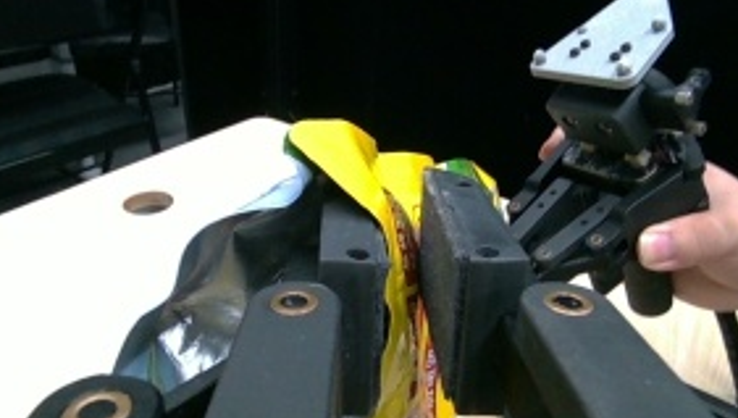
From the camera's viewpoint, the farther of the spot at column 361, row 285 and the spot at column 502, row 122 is the spot at column 502, row 122.
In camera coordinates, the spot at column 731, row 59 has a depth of 99 cm.
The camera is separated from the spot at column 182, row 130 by 207 cm.
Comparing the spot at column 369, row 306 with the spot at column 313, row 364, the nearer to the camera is the spot at column 313, row 364.
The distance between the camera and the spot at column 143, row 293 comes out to 46 cm.
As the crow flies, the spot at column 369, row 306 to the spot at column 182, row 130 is 212 cm.
